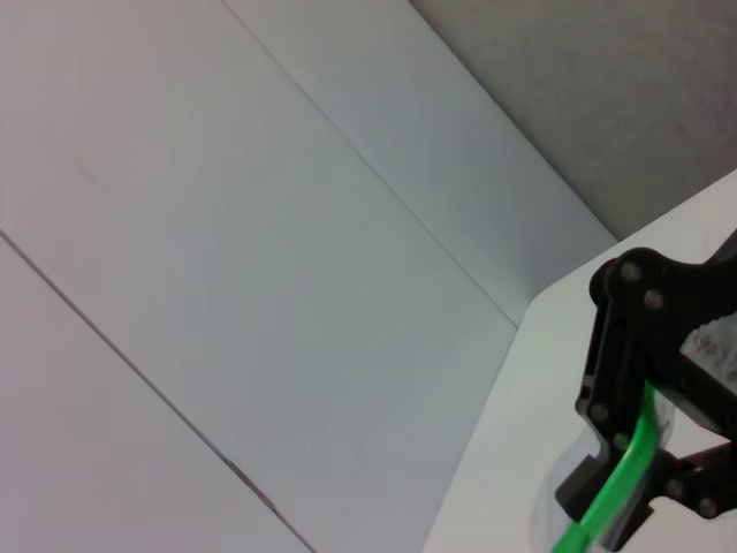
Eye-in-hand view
Q: checking depth order, the point at x=268, y=111 or the point at x=38, y=37 nearer the camera? Reply in plain English.
A: The point at x=38, y=37 is nearer.
Q: checking depth order, the point at x=504, y=491 or the point at x=241, y=248 nearer the camera? Reply in plain English.
A: The point at x=504, y=491 is nearer.
Q: checking depth order, the point at x=521, y=161 or the point at x=435, y=531 nearer the camera? Reply in plain English.
A: The point at x=435, y=531 is nearer.
Q: camera to the point at x=167, y=82 distance pls
Reply in plain English.
A: Roughly 58.3 cm.
Q: Calculate the distance from the point at x=167, y=82 to the point at x=241, y=248. Reply in plain English.
A: My estimate is 15.8 cm.
